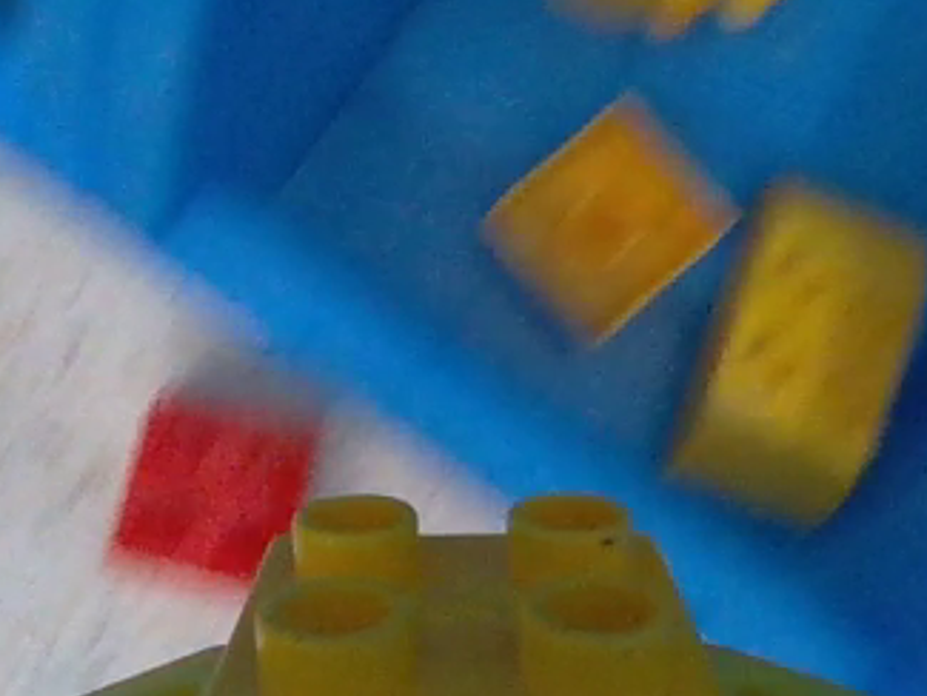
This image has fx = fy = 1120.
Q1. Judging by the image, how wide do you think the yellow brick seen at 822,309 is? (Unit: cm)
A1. roughly 3.4cm

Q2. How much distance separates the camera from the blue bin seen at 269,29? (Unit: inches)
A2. roughly 6.1in

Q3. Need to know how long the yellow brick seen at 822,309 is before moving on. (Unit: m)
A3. roughly 0.059m

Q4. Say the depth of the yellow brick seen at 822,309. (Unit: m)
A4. roughly 0.206m

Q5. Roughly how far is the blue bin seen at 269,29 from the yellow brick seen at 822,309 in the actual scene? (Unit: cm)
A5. roughly 11.3cm

